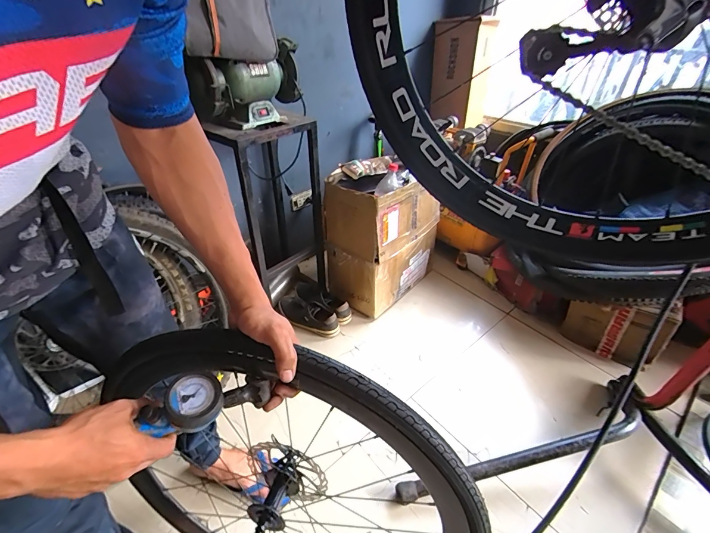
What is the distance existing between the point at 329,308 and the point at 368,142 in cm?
76.0

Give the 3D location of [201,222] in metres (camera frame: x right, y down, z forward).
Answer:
(-0.178, -0.051, 0.404)

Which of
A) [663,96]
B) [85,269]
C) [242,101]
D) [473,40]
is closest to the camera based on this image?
[85,269]

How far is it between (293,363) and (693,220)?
503mm

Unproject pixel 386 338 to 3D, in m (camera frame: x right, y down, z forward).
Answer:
(0.122, 0.276, 1.328)

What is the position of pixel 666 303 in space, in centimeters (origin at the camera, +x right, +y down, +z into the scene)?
(90.7, 10.8, 101.4)

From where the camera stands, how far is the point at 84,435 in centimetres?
34.9

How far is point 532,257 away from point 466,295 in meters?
0.36

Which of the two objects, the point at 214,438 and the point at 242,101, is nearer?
the point at 214,438

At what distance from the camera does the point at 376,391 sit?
1.366 feet

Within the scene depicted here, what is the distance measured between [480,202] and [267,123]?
2.465 feet

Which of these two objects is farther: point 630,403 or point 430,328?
point 430,328

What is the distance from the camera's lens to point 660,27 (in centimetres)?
24.9

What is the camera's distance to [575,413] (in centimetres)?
106.4

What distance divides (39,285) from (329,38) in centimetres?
131.7

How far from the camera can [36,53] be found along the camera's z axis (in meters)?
0.21

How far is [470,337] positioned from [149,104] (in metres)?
1.30

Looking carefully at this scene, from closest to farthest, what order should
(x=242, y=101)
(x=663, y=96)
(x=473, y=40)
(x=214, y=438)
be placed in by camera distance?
(x=214, y=438), (x=242, y=101), (x=663, y=96), (x=473, y=40)

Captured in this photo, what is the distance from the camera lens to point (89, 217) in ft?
1.54

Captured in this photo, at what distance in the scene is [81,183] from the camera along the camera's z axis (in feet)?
1.49

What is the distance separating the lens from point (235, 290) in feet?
1.42

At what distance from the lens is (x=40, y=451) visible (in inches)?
12.60

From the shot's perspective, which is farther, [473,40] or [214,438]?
[473,40]
